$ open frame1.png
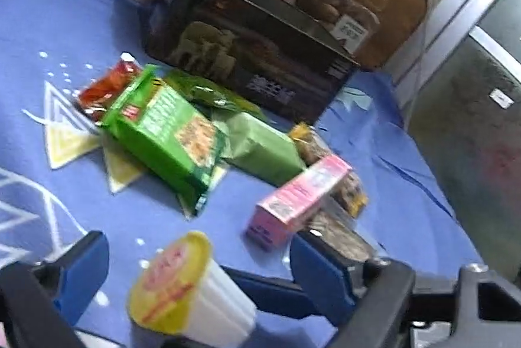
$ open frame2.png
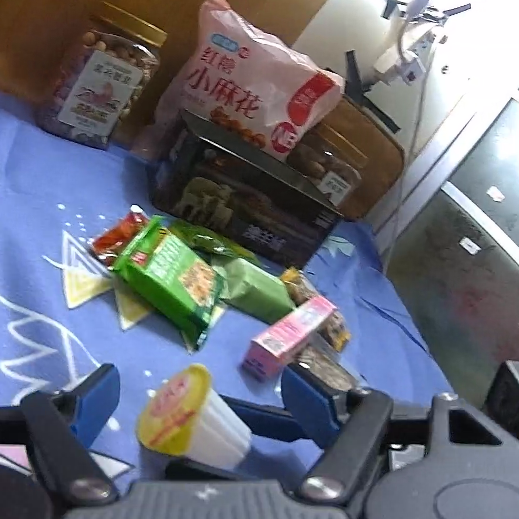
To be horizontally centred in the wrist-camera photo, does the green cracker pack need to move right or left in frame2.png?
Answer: Right.
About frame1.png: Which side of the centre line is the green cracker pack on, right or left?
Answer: Left.
